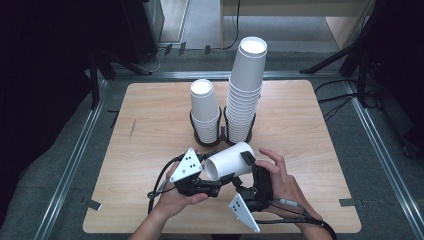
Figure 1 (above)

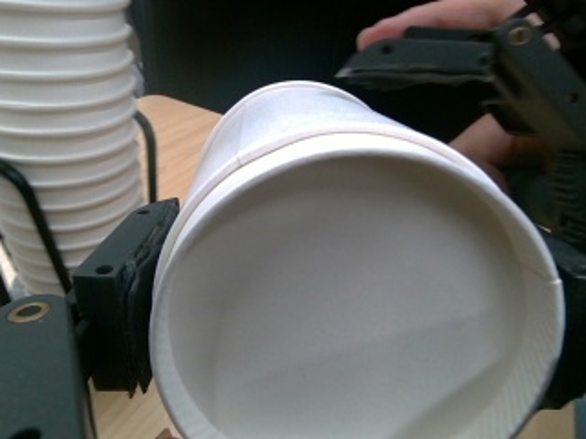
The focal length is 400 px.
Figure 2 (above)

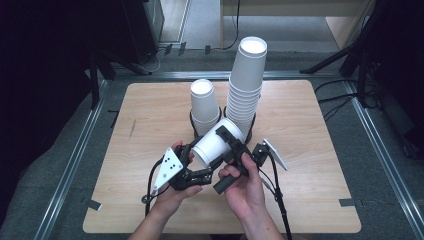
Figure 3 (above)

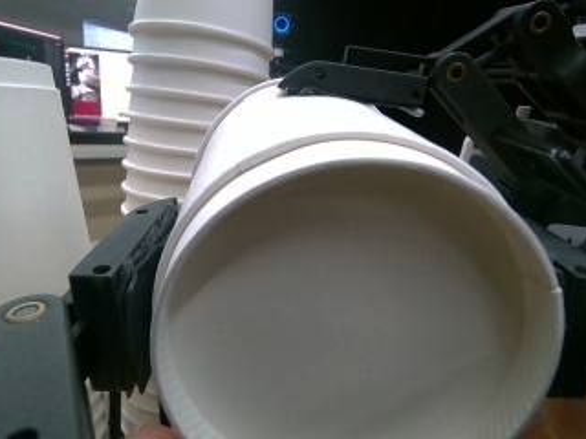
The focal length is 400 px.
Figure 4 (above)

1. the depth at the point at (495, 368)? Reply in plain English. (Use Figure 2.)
Estimated at 0.077 metres.
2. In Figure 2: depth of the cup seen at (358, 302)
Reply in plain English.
It's 0.073 metres away.
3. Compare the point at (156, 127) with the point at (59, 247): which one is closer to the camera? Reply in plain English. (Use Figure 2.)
Going with the point at (59, 247).
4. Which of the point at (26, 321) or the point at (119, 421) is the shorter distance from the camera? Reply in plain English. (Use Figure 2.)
Pretty sure it's the point at (26, 321).
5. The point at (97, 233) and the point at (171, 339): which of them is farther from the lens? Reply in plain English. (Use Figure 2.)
My answer is the point at (97, 233).
